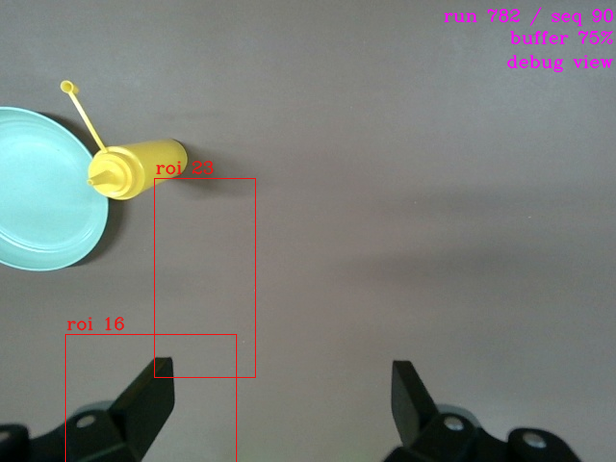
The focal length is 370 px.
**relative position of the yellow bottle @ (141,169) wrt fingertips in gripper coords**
Left 14.0 centimeters, up 9.6 centimeters, forward 18.4 centimeters.

